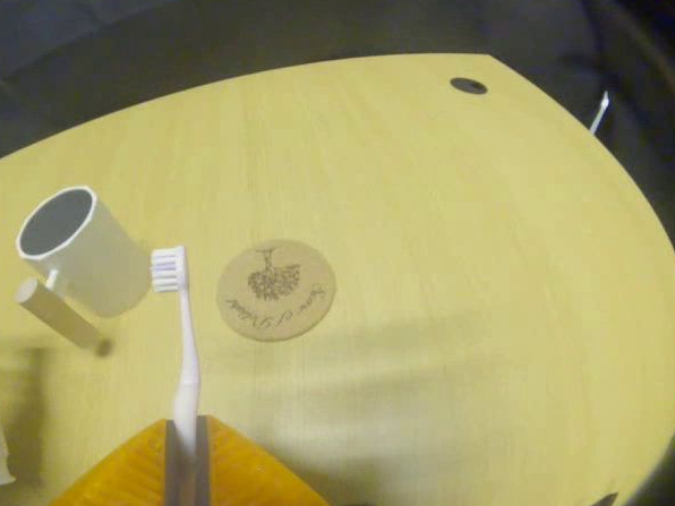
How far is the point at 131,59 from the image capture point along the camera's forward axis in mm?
474

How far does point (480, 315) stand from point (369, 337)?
0.293ft

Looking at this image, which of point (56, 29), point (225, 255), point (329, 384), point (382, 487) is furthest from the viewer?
point (56, 29)

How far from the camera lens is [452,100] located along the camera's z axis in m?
0.46

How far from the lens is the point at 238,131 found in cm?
43.8

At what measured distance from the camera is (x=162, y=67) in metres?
0.50

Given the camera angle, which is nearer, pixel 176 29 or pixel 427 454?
pixel 427 454

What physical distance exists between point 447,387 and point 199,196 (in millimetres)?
307

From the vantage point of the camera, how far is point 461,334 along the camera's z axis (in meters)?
0.25

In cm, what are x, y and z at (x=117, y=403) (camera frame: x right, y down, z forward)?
(-15.1, 12.8, 21.0)

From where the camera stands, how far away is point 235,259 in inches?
11.61

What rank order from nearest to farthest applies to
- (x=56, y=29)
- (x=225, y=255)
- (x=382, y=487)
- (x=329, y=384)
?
(x=382, y=487) < (x=329, y=384) < (x=225, y=255) < (x=56, y=29)

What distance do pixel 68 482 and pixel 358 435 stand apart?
0.21 m

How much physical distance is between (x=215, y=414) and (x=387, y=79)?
1.765ft

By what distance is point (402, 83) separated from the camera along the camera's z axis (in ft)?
1.62

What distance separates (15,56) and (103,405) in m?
0.71

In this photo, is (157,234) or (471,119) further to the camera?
(471,119)

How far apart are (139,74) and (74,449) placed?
636 mm

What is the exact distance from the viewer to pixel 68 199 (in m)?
0.23

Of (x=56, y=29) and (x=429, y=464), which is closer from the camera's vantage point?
(x=429, y=464)

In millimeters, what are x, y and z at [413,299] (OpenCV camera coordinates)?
(59, 37, 269)

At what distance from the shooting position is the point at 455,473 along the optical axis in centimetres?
18.5

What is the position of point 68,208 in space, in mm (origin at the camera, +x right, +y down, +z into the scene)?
(-211, -46, 235)
